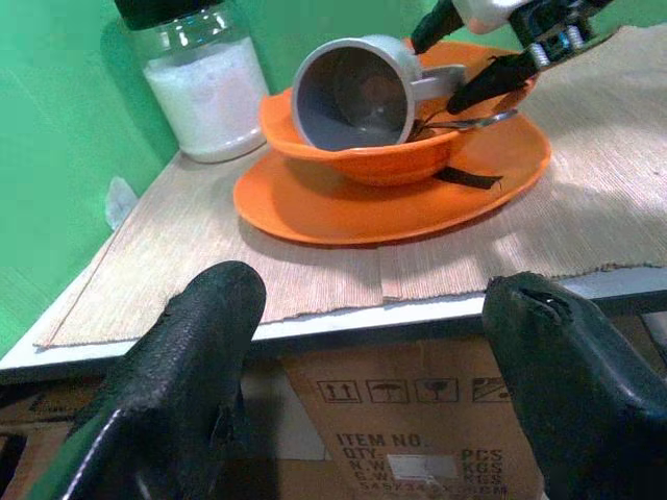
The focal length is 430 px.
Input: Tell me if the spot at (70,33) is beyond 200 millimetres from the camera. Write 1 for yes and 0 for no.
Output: 1
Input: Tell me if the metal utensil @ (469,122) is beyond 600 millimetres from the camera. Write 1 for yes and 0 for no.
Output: 0
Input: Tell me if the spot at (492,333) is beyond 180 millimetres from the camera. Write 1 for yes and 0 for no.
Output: 0
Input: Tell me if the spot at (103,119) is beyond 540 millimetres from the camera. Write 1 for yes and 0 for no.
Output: 0
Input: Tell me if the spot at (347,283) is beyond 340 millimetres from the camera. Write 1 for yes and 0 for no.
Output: 0
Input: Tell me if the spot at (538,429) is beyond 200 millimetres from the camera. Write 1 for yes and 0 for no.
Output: 0
